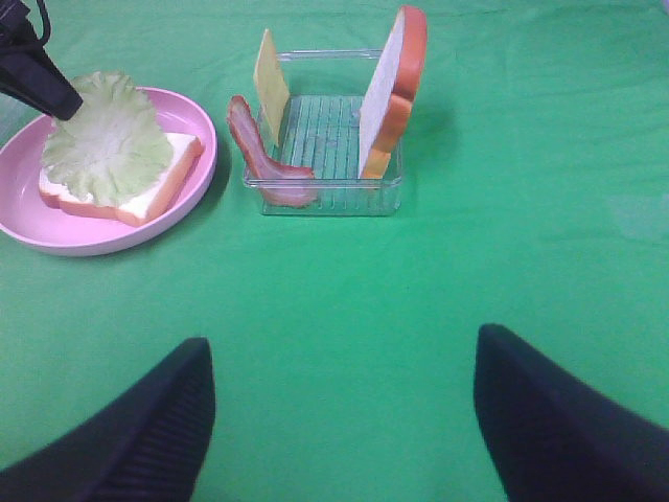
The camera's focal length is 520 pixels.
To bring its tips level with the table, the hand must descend 23.3 cm.
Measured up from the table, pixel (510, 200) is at 0.0 cm.
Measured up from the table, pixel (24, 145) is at 2.0 cm.
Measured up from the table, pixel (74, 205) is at 1.9 cm.
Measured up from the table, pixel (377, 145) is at 4.9 cm.
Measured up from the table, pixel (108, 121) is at 6.6 cm.
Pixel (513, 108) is 0.0 cm above the table.
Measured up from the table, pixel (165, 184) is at 2.1 cm.
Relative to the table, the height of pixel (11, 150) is 2.5 cm.
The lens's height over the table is 34.8 cm.
